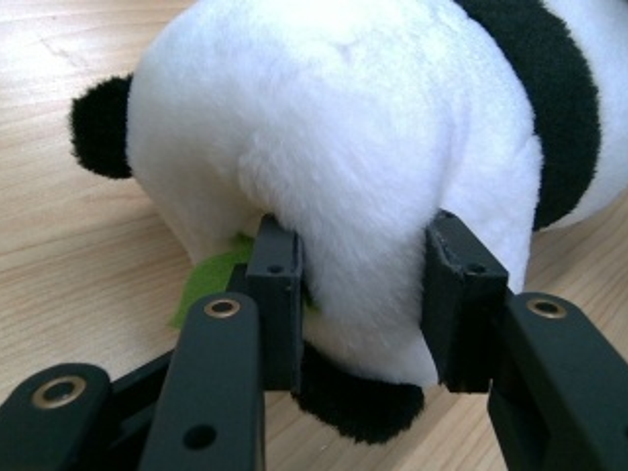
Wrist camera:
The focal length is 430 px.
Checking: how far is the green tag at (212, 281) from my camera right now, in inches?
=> Roughly 4.5 in from the viewpoint.
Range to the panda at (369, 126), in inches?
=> About 3.8 in from the camera.
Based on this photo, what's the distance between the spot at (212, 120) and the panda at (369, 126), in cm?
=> Straight line: 3.9 cm.
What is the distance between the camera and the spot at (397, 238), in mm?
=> I'd say 98 mm.
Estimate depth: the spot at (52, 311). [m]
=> 0.143 m or so.
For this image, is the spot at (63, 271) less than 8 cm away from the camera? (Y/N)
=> N
